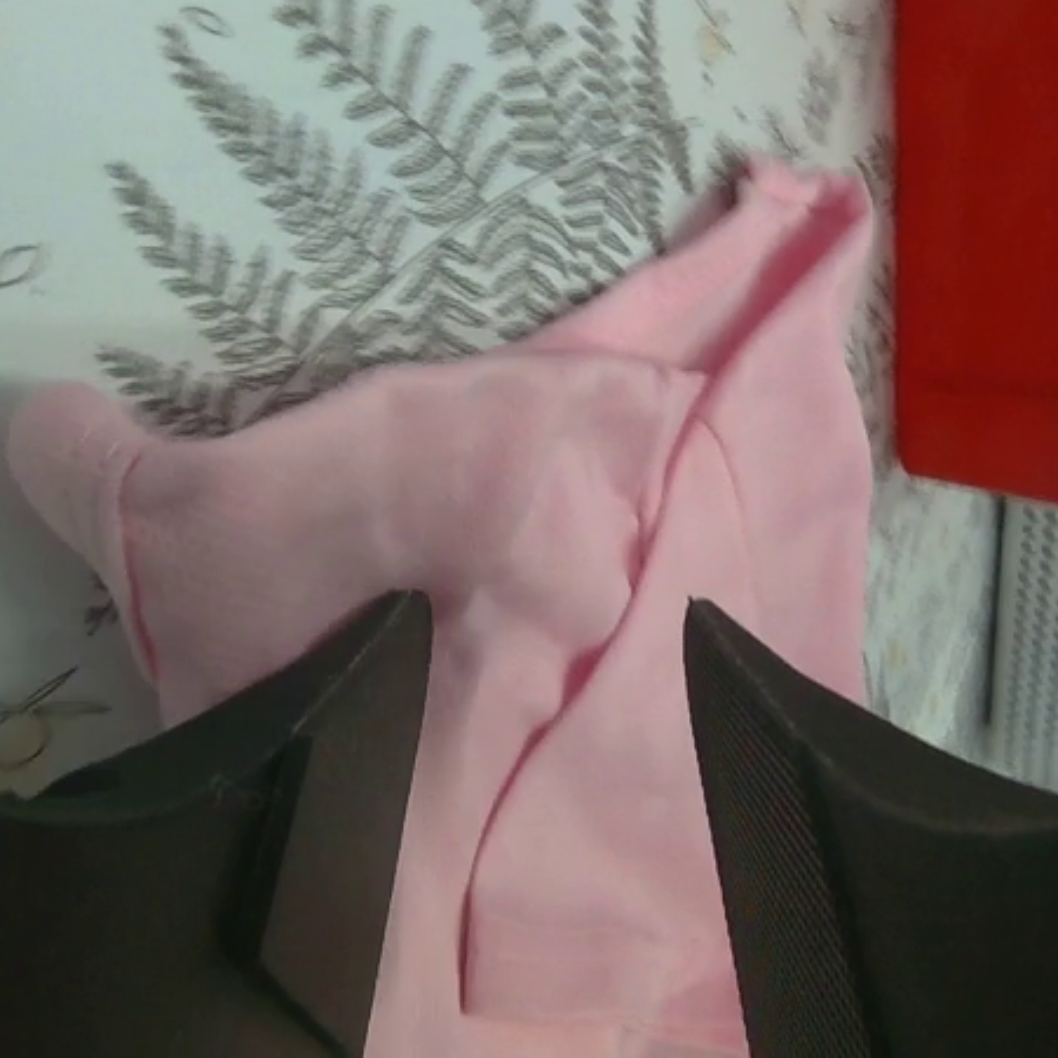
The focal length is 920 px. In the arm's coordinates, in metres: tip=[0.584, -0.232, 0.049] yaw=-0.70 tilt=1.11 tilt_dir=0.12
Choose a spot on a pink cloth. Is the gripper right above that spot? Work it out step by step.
Pink cloth: at (662, 449)
Spot straight below the gripper: (464, 597)
Error right in the image ≈ 0.058 m
Error up in the image ≈ 0.021 m
Image right, in the arm's axes = (cos(yaw), sin(yaw)) = (cos(-0.70), sin(-0.70)) = (0.765, -0.644)
Image up, in the arm's axes = (-sin(yaw), cos(yaw)) = (0.644, 0.765)
Move = error right × image right + error up × image up = 0.058 × (0.765, -0.644) + 0.021 × (0.644, 0.765) = (0.058, -0.021) m
Goal = tip + move = (0.584, -0.232) + (0.058, -0.021) = (0.642, -0.253) m
Length of the move = √(0.058² + (-0.021)²) = 0.062 m
Lined up (within 0.02 m)? 0.062 ≥ 0.02, so no
